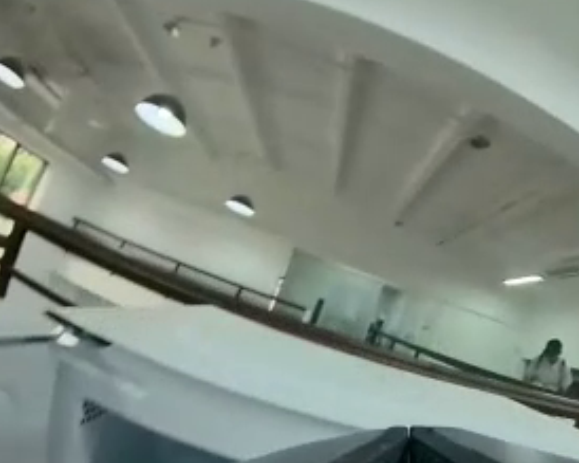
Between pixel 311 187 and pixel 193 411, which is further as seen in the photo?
pixel 311 187

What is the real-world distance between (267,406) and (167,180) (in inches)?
277.38

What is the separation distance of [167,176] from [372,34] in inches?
238.89

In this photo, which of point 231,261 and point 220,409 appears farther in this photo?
point 231,261

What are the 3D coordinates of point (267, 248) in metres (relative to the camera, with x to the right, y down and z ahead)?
(-0.424, 0.316, 6.274)

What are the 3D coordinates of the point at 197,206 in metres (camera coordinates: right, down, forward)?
(-1.792, -0.498, 6.555)

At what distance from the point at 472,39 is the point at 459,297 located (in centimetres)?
564.3

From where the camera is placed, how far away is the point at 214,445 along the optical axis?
0.14 meters

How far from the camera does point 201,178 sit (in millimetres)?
6613

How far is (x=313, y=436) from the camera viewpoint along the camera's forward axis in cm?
13.2

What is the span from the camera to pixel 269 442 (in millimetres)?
133

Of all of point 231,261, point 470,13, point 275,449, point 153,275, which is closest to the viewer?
point 275,449

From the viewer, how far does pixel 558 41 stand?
119.2 cm

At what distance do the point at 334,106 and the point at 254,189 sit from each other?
2708 millimetres

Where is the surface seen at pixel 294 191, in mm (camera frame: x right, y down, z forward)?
(90, -784, 6424)

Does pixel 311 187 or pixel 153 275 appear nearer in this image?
pixel 153 275

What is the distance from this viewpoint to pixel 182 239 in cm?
649.0

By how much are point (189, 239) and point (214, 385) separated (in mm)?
6608

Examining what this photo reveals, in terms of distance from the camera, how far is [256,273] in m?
6.20

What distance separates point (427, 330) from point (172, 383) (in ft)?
21.41

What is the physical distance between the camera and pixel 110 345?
147 millimetres

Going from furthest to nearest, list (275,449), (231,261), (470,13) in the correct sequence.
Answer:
(231,261)
(470,13)
(275,449)

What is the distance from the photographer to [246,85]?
4.60 m
